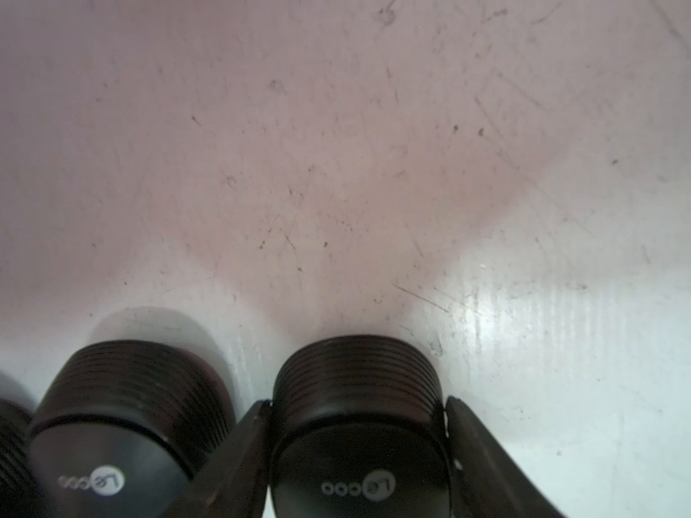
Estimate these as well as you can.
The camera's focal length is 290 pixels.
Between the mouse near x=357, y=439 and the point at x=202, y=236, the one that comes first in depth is the mouse near x=357, y=439.
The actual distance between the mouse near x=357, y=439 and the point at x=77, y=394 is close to 3.4 in.
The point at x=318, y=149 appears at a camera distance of 3.7 in.
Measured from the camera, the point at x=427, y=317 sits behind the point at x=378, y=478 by 0.9 in.
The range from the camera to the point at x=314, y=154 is 3.7 in.
